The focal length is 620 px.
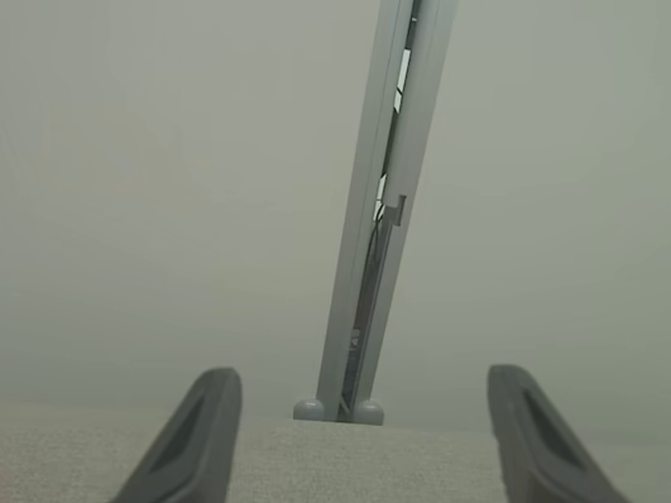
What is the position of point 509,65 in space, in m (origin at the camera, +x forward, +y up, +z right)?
(0.671, 0.194, 0.186)

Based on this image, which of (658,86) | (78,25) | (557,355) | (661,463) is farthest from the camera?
(557,355)

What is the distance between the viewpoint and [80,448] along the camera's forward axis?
377 mm

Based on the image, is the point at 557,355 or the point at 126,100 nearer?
the point at 126,100

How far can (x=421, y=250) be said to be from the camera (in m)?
0.718

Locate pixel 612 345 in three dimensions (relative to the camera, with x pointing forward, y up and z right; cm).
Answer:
(75.7, -11.6, 35.2)

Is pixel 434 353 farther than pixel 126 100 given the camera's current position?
Yes

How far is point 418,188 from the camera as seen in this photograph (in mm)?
699

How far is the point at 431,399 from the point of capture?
2.515 ft

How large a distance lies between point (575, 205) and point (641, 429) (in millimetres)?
331

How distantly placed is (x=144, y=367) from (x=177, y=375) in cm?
3.8

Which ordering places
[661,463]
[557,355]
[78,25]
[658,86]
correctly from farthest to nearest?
[557,355] → [658,86] → [78,25] → [661,463]

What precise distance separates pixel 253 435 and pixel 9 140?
1.336 feet

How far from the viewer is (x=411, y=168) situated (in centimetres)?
69.1

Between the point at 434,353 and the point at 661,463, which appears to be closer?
the point at 661,463

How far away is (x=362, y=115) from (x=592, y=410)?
0.477 meters

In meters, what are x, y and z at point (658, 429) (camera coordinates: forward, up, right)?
(0.791, -0.237, 0.441)

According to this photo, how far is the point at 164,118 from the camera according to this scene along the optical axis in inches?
25.50

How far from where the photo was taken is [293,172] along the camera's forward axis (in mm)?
673

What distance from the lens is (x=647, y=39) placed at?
0.671m

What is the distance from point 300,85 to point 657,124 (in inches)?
15.56

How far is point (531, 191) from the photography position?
704 millimetres

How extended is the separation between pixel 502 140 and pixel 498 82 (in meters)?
0.060
